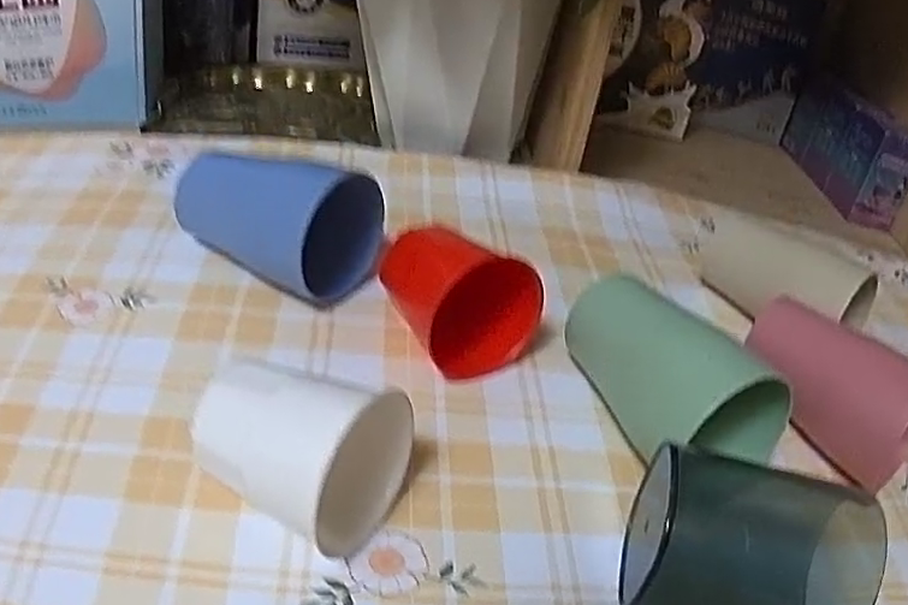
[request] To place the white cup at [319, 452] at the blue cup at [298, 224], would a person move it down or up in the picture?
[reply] up
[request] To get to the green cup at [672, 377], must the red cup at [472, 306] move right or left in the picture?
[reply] right
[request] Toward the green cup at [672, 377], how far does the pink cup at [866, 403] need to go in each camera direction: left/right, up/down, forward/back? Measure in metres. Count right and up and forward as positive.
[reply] -0.113, 0.010, -0.016
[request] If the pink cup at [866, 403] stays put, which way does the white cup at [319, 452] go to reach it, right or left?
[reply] right
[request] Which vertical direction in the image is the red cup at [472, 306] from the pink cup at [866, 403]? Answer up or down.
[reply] up
